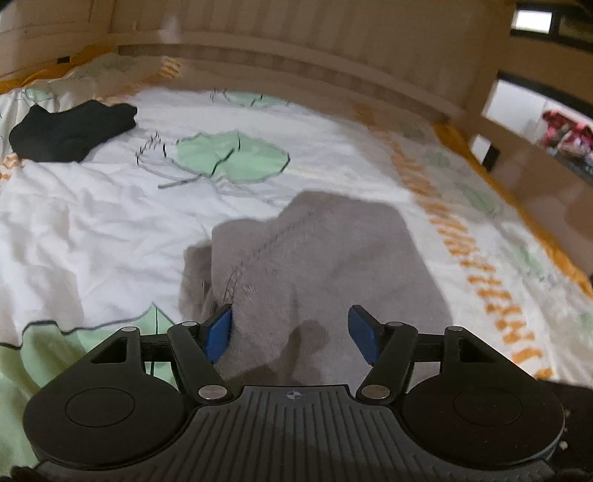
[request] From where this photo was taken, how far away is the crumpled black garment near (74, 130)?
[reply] 33.7 cm
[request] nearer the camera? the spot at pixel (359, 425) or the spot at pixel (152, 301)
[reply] the spot at pixel (359, 425)
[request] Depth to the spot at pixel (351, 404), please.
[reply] 5.4 cm
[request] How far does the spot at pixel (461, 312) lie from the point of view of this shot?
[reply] 28.5 cm
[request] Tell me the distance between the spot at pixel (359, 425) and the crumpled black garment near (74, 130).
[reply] 54.9 cm
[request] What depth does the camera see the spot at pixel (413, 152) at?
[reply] 79.5 cm
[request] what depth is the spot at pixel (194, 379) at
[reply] 6.3 cm
